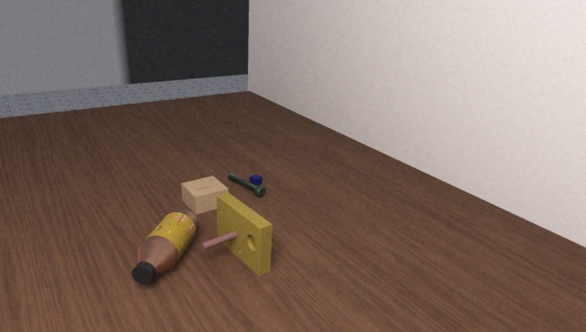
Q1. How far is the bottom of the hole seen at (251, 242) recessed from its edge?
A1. 0.7 cm

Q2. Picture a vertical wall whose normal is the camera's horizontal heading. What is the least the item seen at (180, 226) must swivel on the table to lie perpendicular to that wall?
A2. 8°

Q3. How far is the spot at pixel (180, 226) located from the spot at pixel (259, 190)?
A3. 23.0 cm

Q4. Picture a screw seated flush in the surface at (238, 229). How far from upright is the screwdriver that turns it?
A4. 89°

